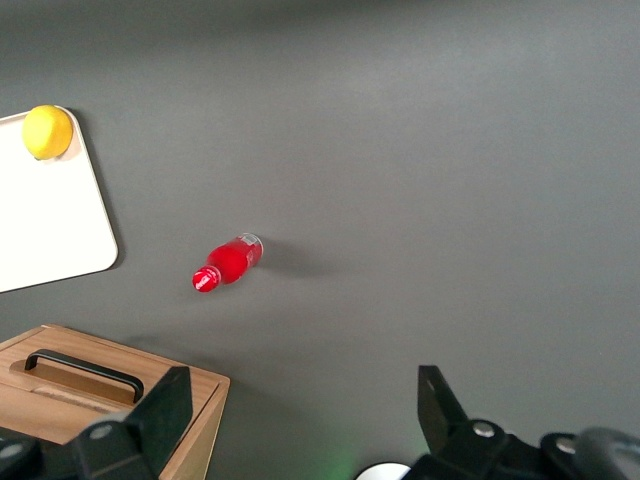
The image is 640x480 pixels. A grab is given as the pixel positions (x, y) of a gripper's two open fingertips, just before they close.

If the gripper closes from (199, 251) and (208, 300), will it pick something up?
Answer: Yes

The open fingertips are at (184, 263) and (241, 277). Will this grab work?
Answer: Yes

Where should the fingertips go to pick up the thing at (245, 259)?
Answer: [[196, 251], [232, 295]]

